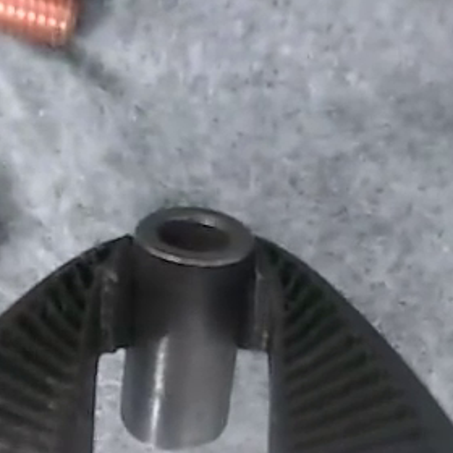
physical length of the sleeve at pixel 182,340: 3.9cm
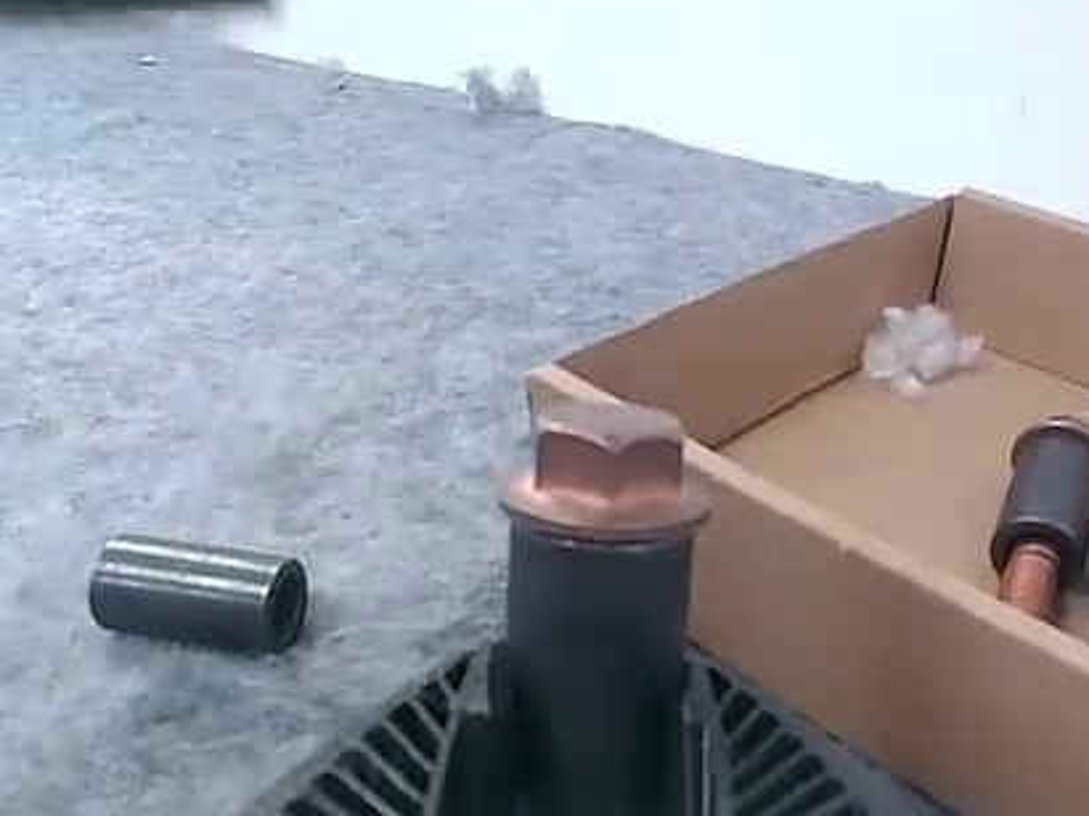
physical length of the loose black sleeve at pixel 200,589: 3.5cm
